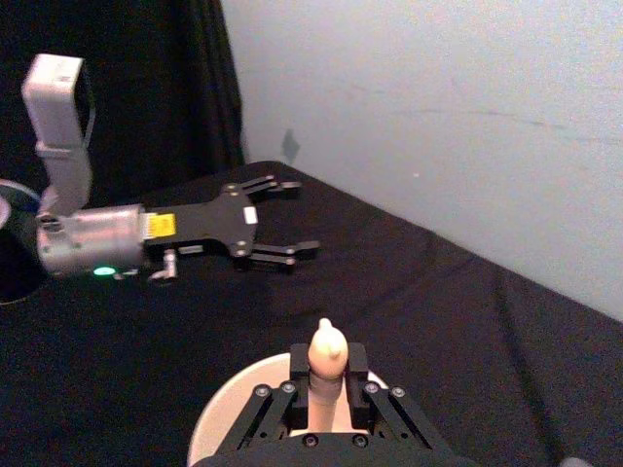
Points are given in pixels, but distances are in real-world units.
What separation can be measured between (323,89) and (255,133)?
0.298 metres

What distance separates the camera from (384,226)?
0.564 m

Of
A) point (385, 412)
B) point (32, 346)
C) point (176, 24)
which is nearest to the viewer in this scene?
point (385, 412)

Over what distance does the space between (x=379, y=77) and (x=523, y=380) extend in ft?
1.340

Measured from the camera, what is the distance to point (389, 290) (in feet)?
1.446

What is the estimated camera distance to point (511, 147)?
413 millimetres

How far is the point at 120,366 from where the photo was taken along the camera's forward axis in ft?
1.252

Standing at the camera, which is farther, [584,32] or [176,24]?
[176,24]

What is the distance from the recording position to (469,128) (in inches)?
17.58

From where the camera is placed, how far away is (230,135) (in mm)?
916

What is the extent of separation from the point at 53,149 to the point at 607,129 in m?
0.435

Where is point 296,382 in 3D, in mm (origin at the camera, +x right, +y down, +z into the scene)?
(-5, 55, 141)

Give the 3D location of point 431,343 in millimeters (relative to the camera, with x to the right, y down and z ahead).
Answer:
(119, 107, 371)

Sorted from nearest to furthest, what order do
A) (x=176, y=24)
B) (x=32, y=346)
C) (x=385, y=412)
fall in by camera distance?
(x=385, y=412)
(x=32, y=346)
(x=176, y=24)

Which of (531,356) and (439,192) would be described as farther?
(439,192)

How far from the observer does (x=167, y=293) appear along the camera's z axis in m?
0.479

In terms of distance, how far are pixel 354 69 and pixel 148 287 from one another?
0.421 meters

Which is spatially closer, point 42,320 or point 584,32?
point 584,32

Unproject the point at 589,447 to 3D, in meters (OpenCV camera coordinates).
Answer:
(0.204, 0.156, 0.278)

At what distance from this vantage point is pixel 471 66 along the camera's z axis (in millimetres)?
418

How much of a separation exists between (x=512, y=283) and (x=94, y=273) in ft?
1.395

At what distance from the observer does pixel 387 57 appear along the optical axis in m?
0.507

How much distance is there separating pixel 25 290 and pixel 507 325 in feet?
1.435
